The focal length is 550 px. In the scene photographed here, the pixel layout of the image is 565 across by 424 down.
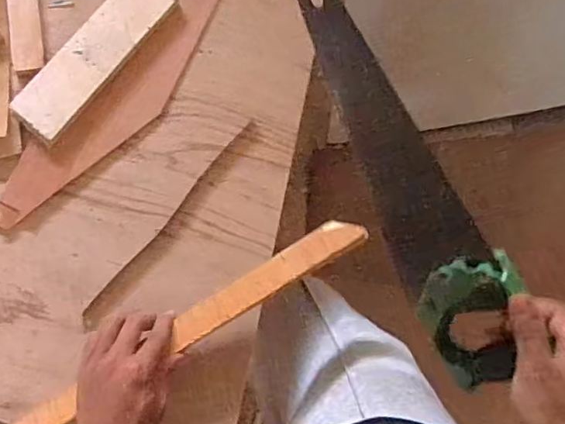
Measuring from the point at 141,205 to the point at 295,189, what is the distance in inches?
7.24

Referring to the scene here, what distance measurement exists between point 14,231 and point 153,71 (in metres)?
0.26

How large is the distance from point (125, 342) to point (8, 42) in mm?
401

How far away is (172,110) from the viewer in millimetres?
666

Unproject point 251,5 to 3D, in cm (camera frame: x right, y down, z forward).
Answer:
(-4.1, -27.0, 70.5)

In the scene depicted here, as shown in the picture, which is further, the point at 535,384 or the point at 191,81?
the point at 191,81

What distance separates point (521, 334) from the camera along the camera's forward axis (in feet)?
1.72

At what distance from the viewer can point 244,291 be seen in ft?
2.00

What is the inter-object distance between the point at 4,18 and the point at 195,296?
1.405 feet

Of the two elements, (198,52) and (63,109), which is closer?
(63,109)

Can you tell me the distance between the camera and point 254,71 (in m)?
0.70

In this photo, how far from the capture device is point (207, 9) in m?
0.69

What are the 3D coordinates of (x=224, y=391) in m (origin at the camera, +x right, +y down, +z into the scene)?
(-0.069, 0.195, 0.639)

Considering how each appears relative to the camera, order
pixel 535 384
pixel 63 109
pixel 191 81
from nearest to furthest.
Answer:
pixel 535 384 → pixel 63 109 → pixel 191 81

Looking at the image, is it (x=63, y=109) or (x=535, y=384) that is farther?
(x=63, y=109)

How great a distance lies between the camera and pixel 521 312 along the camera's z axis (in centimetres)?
52.0

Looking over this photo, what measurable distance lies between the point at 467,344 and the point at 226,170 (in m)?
0.30

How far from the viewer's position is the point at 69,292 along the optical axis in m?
0.61

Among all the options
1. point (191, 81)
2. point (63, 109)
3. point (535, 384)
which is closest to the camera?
point (535, 384)

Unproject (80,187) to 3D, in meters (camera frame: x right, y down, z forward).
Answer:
(-0.242, -0.028, 0.632)

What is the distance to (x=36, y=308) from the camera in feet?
1.97

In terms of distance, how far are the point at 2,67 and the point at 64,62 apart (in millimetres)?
86

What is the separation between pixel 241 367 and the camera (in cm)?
64.1
